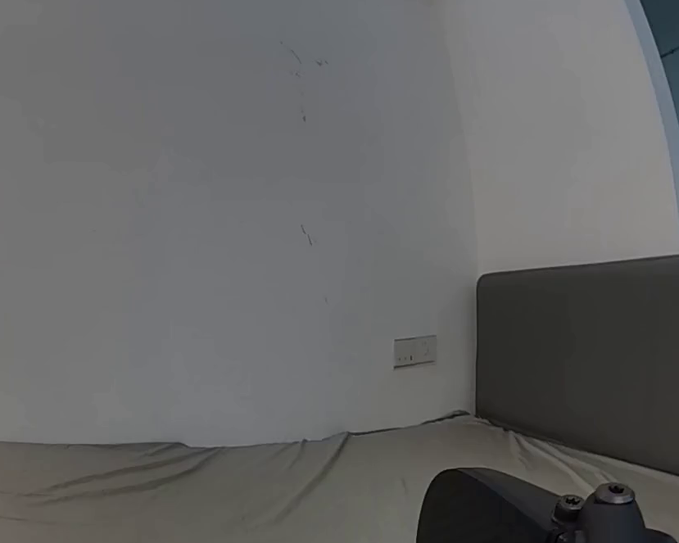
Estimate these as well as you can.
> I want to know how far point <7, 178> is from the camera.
The distance between the lens and point <7, 178> is 111.9 centimeters.
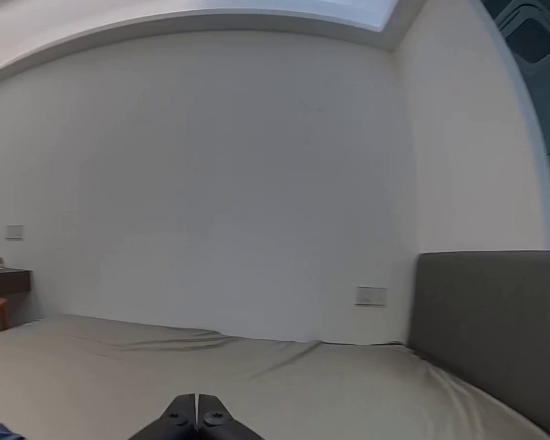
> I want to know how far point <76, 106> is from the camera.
The distance between the lens and point <76, 106> is 140.6 centimeters.
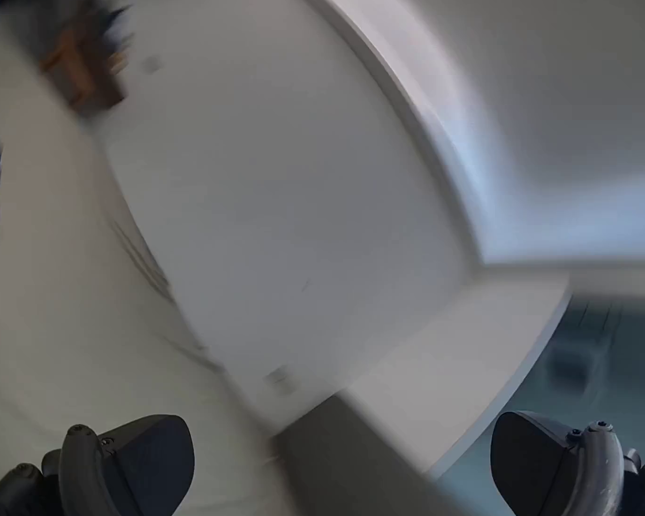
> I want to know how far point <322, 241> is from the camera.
The distance between the lens and point <322, 241> is 155.4 centimeters.
